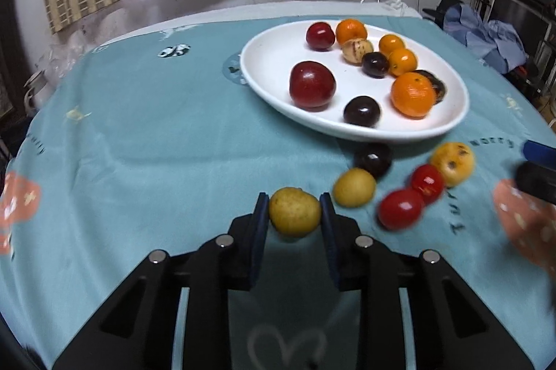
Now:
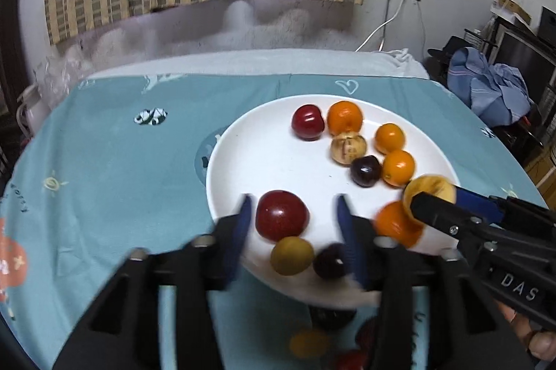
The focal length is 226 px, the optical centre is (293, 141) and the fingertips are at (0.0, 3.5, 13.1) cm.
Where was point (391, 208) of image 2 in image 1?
[404, 76]
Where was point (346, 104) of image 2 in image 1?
[351, 21]
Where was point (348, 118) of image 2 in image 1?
[354, 30]
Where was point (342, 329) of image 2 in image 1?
[381, 177]
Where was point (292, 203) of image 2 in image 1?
[321, 70]
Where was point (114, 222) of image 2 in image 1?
[142, 127]
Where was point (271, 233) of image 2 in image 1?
[305, 90]
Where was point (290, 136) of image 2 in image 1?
[306, 49]
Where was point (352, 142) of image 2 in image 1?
[361, 42]
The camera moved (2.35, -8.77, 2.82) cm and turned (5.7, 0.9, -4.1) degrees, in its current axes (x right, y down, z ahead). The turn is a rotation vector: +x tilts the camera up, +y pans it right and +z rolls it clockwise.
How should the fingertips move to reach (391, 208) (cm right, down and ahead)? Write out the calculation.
In image 1: (404, 76)
Lens distortion: too large to triangulate
Estimated depth ~ 16.4 cm
Right of the camera ~ 7.9 cm
Down from the camera ~ 5.4 cm
From the fingertips = (right, down, depth) - fingertips = (7.9, 5.4, 16.4) - (0.0, 3.5, 13.1) = (7.9, 1.9, 3.3) cm
Would closing now pinch that exact spot? no
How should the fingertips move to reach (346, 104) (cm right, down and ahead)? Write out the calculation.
In image 1: (351, 21)
Lens distortion: too large to triangulate
Estimated depth ~ 25.8 cm
Right of the camera ~ 6.2 cm
Down from the camera ~ -4.3 cm
From the fingertips = (right, down, depth) - fingertips = (6.2, -4.3, 25.8) - (0.0, 3.5, 13.1) = (6.2, -7.8, 12.7) cm
Would closing now pinch that exact spot? no
